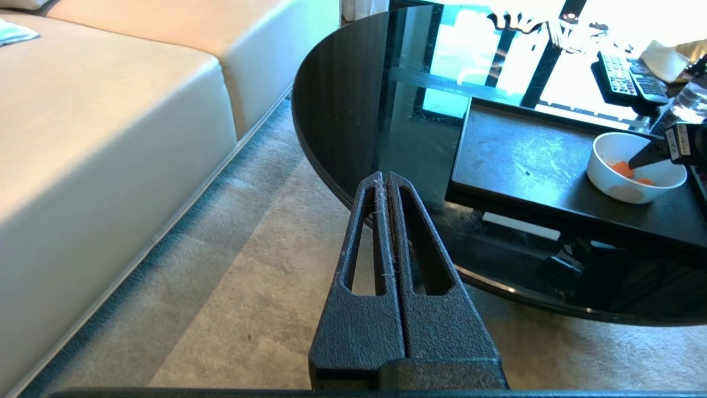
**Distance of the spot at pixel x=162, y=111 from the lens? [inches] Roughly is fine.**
About 28 in.

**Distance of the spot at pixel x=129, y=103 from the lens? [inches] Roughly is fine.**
About 27 in.

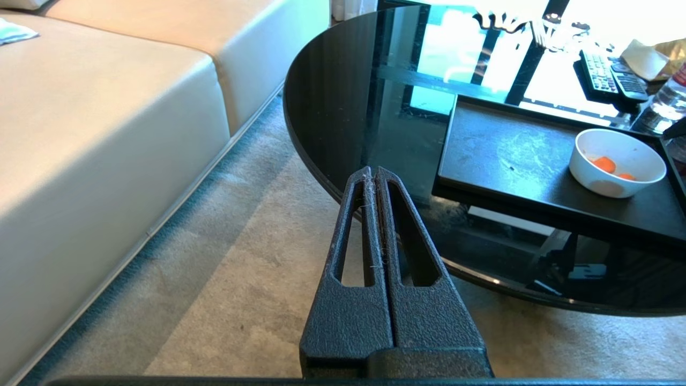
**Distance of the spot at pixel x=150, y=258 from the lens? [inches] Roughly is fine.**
About 36 in.

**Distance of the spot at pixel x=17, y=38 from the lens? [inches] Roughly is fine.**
About 32 in.

